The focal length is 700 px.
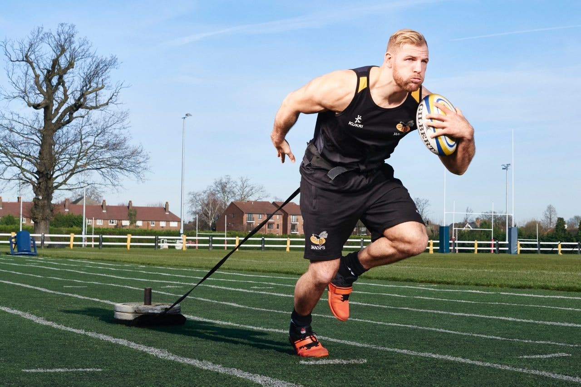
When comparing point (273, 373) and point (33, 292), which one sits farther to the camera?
point (33, 292)

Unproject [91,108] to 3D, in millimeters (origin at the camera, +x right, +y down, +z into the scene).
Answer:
(-11556, -4904, 40562)

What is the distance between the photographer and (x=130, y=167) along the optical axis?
40594 mm

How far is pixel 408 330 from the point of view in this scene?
625 cm

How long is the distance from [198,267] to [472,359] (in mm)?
14469

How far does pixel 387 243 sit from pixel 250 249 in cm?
3607

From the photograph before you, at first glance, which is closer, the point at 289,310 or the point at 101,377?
the point at 101,377

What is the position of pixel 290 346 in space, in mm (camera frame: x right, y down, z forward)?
(2, 1160, 5301)

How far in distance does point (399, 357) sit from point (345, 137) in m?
1.52

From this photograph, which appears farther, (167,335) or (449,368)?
(167,335)

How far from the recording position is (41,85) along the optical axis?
131 feet

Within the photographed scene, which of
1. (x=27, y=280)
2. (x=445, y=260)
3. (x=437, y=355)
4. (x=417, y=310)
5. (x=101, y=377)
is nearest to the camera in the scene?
(x=101, y=377)

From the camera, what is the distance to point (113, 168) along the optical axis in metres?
40.3

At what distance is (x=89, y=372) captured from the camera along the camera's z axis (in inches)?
161

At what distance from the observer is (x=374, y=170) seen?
4824mm

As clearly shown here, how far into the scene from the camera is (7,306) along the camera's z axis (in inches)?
313

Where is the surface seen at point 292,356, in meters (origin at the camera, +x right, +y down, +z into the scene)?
(0.01, 1.12, 4.81)

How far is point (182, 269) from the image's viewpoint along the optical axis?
1775 centimetres

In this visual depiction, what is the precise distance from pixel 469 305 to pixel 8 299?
18.9 feet

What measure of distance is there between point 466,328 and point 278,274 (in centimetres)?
968

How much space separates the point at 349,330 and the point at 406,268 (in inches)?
476

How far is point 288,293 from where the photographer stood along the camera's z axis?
10.5m

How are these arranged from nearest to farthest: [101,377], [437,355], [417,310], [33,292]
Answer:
1. [101,377]
2. [437,355]
3. [417,310]
4. [33,292]
